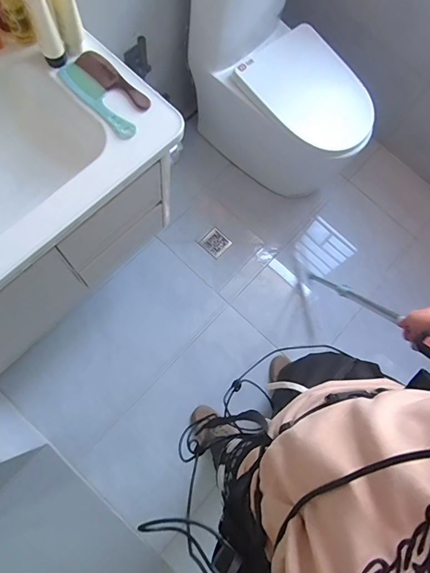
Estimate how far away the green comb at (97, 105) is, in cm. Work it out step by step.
Endpoints: (63, 66), (134, 135)
True size ≈ 20.3 cm
Size in pixels = sqrt((134 - 63)^2 + (135 - 66)^2) = 99 px
Focal length ≈ 380 px
Depth = focal length * true size / size in pixels = 380 * 20.3 / 99 = 77.9 cm
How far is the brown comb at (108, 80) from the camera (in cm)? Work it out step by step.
Endpoints: (81, 53), (147, 110)
True size ≈ 18.0 cm
Size in pixels = sqrt((147 - 81)^2 + (110 - 53)^2) = 87 px
Depth = focal length * true size / size in pixels = 380 * 18.0 / 87 = 78.6 cm
